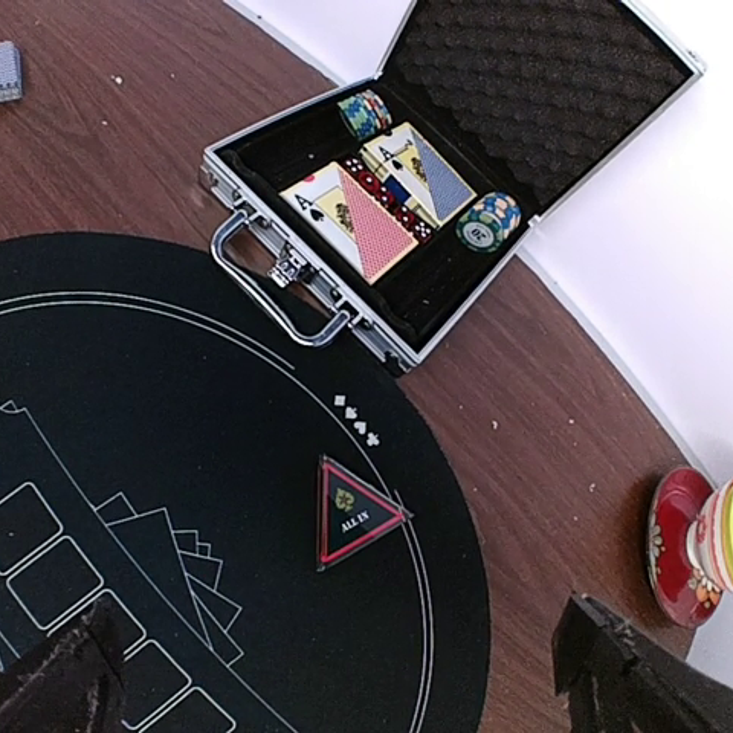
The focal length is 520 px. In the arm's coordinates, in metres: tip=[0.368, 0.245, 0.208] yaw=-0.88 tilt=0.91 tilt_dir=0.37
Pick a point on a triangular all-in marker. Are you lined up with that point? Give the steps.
Triangular all-in marker: pixel (356, 515)
Going straight down, the gripper lands at: (211, 605)
Offset right in the image: about 0.086 m
Offset up in the image: about 0.056 m
Image right, in the arm's axes = (cos(yaw), sin(yaw)) = (cos(-0.88), sin(-0.88)) = (0.637, -0.771)
Image up, in the arm's axes = (-sin(yaw), cos(yaw)) = (0.771, 0.637)
Move = offset right * image right + offset up * image up = 0.086 * (0.637, -0.771) + 0.056 * (0.771, 0.637) = (0.098, -0.031) m
New position = tip + move = (0.368, 0.245) + (0.098, -0.031) = (0.466, 0.214) m
Length of the move = sqrt(0.098^2 + (-0.031)^2) = 0.103 m
Lined up (within 0.02 m)? 0.103 >= 0.02, so no
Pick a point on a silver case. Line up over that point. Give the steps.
Silver case: pixel (350, 312)
Going straight down, the gripper lands at: (211, 605)
Offset right in the image: about 0.074 m
Offset up in the image: about 0.179 m
Image right, in the arm's axes = (cos(yaw), sin(yaw)) = (cos(-0.88), sin(-0.88)) = (0.637, -0.771)
Image up, in the arm's axes = (-sin(yaw), cos(yaw)) = (0.771, 0.637)
Move = offset right * image right + offset up * image up = 0.074 * (0.637, -0.771) + 0.179 * (0.771, 0.637) = (0.185, 0.057) m
New position = tip + move = (0.368, 0.245) + (0.185, 0.057) = (0.553, 0.302) m
Length of the move = sqrt(0.185^2 + 0.057^2) = 0.194 m
Already lined up (within 0.02 m)? 0.194 >= 0.02, so no
